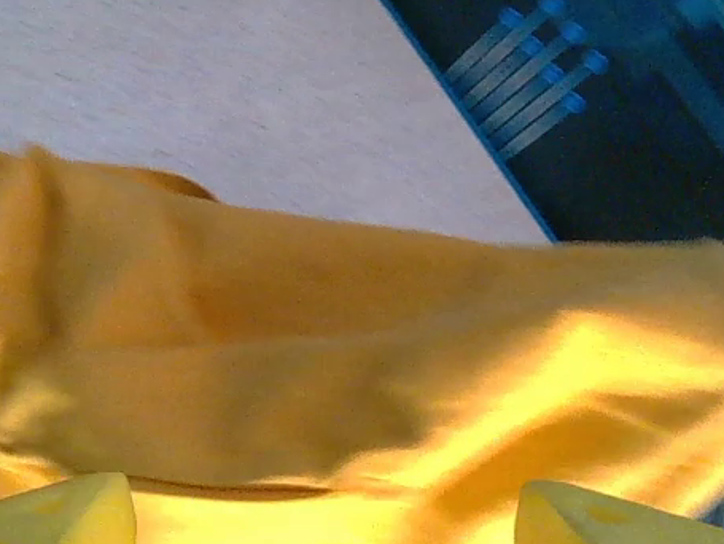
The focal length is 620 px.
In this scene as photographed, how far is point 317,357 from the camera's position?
0.564 feet

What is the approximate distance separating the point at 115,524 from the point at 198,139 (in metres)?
0.362

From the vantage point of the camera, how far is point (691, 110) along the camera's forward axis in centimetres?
59.9

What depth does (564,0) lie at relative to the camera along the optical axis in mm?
634

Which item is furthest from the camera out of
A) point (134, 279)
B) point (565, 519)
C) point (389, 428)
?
point (134, 279)

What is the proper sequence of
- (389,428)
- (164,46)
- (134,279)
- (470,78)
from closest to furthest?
(389,428)
(134,279)
(164,46)
(470,78)

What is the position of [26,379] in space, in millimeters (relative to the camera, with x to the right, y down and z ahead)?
(-109, 35, 191)

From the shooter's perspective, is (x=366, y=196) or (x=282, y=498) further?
(x=366, y=196)

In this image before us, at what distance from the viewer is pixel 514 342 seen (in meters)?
0.149

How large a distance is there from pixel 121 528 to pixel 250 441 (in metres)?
0.075

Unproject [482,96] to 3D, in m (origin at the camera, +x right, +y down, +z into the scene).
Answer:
(0.134, -0.197, 0.709)

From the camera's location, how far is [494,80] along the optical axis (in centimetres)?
69.7

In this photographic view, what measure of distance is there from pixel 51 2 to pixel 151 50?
69mm

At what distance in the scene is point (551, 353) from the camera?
148 millimetres

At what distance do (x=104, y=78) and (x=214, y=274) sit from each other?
227mm

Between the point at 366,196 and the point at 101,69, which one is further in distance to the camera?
the point at 366,196

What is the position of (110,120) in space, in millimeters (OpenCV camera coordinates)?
(-156, -94, 374)

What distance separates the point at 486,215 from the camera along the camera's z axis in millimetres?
613

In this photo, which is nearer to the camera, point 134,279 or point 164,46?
point 134,279

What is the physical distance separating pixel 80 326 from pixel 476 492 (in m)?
0.136

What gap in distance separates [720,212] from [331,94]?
0.383 meters

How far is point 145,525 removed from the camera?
16.1 cm

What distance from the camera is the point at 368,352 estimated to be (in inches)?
6.56
